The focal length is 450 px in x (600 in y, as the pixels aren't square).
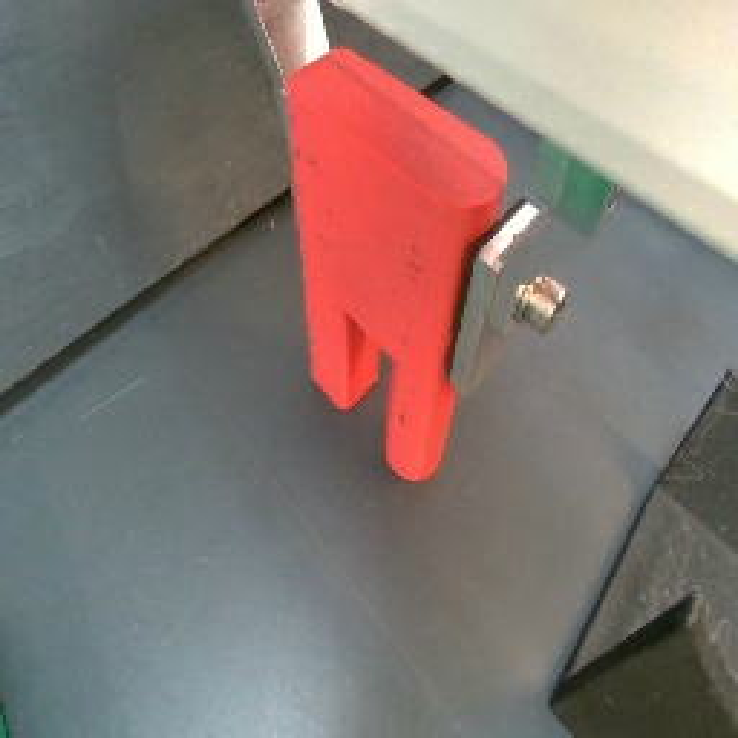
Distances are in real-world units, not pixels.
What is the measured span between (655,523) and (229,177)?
224 millimetres

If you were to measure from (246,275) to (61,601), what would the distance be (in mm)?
132

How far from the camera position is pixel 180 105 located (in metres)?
0.221

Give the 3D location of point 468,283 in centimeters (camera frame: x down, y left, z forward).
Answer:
(-1.7, -2.8, 11.9)

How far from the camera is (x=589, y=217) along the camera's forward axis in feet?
0.310

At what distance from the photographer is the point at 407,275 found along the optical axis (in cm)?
12.1

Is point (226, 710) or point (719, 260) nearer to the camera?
point (226, 710)

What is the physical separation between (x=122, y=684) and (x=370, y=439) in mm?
108

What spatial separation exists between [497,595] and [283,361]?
0.115 metres

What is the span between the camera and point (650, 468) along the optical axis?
7.19 inches

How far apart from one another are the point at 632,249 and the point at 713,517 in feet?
0.400

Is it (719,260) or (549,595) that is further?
(719,260)

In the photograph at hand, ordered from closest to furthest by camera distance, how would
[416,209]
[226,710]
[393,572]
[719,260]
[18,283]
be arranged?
1. [416,209]
2. [226,710]
3. [393,572]
4. [18,283]
5. [719,260]

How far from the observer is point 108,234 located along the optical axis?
20.6 cm

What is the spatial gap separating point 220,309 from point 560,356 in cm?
16.3

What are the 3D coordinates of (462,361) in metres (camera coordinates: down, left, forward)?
(-0.002, -0.029, 0.128)

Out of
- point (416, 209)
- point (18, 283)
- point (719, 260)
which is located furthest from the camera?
point (719, 260)

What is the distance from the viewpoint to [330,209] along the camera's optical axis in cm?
13.7

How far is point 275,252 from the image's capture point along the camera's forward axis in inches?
9.48

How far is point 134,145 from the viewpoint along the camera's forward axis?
0.210 metres

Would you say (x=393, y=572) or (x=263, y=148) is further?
(x=263, y=148)

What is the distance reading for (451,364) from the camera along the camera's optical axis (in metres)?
0.132

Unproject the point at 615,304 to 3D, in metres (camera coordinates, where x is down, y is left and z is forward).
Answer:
(-0.025, -0.127, 0.224)
